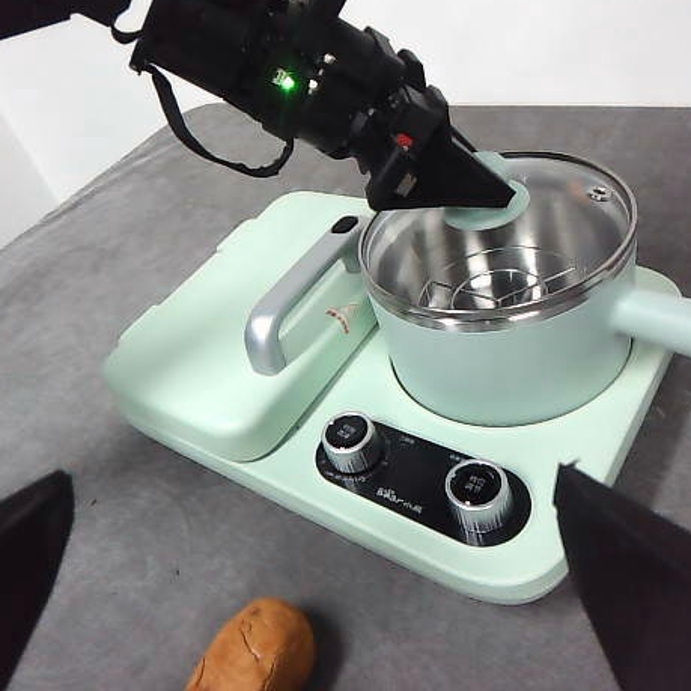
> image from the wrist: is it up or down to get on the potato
down
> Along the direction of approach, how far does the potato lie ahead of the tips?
around 16.6 centimeters
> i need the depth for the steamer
around 36.4 centimeters
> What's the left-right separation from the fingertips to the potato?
left: 3.1 centimeters
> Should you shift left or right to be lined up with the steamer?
right
